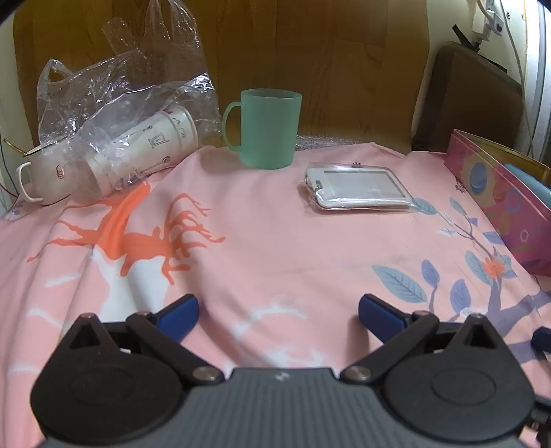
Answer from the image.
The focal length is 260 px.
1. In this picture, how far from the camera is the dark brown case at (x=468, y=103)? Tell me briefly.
Looks like 37.6cm.
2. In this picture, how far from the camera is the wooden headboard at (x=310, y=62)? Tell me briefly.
Looks like 33.2cm.
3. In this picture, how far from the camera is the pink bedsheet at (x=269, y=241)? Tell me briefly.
Looks like 20.4cm.
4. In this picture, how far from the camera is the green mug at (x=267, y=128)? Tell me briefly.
Looks like 30.0cm.
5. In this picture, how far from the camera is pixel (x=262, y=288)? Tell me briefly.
Looks like 16.3cm.
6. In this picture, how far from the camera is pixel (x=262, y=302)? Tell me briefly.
Looks like 15.0cm.
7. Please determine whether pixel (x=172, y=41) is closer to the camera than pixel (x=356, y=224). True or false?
false
